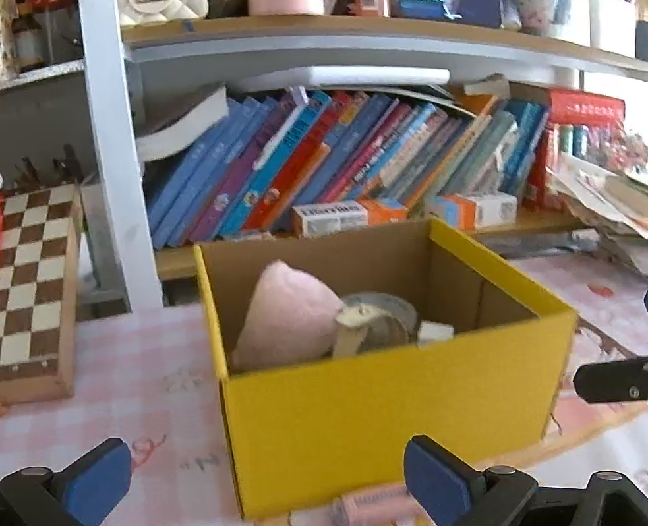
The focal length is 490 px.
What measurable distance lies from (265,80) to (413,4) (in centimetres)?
21.8

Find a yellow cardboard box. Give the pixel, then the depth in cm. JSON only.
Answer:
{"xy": [393, 418], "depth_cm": 27.9}

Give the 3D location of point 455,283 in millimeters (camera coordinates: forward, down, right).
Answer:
(454, 18, 124)

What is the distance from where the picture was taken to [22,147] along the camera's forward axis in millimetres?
695

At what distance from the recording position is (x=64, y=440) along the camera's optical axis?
34.8 centimetres

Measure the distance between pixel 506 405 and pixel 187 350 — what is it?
12.27 inches

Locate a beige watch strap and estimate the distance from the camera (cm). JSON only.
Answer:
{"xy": [351, 332], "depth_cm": 35.2}

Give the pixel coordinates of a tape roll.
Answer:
(390,312)

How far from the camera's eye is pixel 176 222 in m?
0.623

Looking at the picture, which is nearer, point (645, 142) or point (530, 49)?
point (530, 49)

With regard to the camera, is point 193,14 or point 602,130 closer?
point 193,14

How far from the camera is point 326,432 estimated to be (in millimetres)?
268

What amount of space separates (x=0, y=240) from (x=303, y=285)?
357mm

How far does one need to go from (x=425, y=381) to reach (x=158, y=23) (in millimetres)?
452

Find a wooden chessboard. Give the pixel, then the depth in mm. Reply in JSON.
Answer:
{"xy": [14, 292], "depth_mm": 420}

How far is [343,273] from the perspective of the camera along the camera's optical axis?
0.472 m

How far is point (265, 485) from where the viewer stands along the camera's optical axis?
27.3 centimetres

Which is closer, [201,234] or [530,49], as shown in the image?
[201,234]

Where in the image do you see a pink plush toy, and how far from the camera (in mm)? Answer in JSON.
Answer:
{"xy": [285, 316], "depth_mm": 370}

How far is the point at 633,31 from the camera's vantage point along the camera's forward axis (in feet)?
2.066

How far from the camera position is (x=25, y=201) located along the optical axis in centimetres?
51.4

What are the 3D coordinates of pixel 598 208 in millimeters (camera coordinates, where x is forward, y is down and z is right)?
(599, -84, 377)

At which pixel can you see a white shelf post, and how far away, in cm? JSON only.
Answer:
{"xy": [107, 88], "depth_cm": 45.9}
